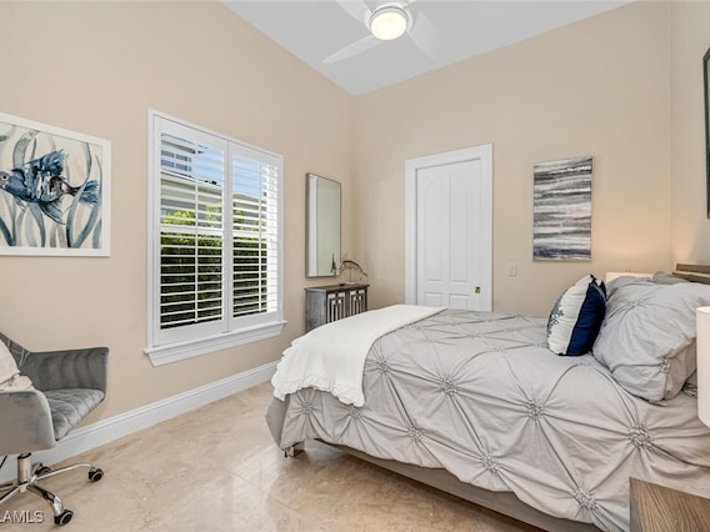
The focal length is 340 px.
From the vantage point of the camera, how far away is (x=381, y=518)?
1.52 meters

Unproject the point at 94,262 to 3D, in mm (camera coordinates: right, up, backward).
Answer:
(-1653, 20, -2144)

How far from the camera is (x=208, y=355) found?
9.18 feet

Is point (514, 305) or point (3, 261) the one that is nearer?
point (3, 261)

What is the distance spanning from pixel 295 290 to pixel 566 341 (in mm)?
2665

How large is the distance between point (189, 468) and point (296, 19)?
141 inches

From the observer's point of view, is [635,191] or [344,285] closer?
[635,191]

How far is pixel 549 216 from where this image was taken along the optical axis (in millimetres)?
3132

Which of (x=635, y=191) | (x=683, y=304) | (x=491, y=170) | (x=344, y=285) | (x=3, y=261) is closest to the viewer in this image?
(x=683, y=304)

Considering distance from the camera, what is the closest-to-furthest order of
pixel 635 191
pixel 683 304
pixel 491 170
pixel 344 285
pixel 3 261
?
pixel 683 304
pixel 3 261
pixel 635 191
pixel 491 170
pixel 344 285

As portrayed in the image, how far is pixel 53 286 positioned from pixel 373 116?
369 cm

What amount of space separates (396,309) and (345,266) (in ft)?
5.54

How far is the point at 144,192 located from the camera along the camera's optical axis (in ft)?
7.79

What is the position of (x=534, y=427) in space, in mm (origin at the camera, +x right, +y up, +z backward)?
(693, -625, -1290)

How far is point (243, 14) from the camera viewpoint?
2995 mm

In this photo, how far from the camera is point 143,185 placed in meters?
2.37

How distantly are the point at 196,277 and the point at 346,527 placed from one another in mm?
2008

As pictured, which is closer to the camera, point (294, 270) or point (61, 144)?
point (61, 144)

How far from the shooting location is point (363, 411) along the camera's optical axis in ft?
5.51

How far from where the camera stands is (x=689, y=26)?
7.40ft

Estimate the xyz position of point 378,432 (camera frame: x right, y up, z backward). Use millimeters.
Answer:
(113, -809, -1627)

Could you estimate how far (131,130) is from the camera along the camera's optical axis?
2305mm

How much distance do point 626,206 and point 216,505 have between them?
365 centimetres
